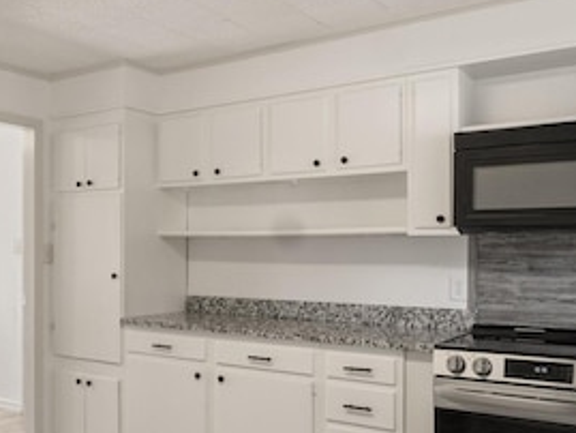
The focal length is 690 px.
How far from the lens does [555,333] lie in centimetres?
340

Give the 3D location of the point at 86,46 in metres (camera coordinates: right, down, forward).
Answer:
(-1.14, -0.96, 3.81)

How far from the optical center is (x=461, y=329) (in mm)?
3676

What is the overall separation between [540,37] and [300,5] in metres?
1.06

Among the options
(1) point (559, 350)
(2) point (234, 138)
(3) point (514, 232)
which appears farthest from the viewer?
(2) point (234, 138)

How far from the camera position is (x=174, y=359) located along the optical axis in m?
3.84

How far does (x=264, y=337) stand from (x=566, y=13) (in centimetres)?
199

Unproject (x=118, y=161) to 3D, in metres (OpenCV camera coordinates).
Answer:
(-1.04, -0.33, 4.13)

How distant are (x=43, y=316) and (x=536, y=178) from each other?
9.65 feet

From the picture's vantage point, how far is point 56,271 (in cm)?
432

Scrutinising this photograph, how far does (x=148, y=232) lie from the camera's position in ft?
14.1

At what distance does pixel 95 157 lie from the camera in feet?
13.8

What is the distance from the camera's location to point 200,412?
3.74 meters

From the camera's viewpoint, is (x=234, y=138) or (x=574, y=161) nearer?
(x=574, y=161)

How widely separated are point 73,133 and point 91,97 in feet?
0.86

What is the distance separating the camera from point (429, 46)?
3.60 meters

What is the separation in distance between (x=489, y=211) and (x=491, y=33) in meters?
0.85

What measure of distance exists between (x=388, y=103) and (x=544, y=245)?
3.29ft

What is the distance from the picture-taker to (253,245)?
437 centimetres

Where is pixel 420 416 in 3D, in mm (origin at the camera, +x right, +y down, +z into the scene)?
(562, 889, 3184)

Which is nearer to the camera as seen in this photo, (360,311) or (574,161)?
(574,161)

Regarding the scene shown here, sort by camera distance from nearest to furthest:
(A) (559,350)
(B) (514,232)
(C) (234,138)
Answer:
(A) (559,350) < (B) (514,232) < (C) (234,138)

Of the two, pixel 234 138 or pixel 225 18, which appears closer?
pixel 225 18
